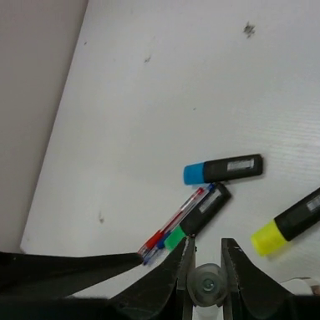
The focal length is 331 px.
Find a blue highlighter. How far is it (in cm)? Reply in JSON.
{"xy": [223, 170], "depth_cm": 37.4}
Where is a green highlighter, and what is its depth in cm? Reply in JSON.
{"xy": [198, 217], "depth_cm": 38.5}
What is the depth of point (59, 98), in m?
0.735
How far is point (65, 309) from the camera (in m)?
0.033
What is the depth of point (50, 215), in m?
0.655
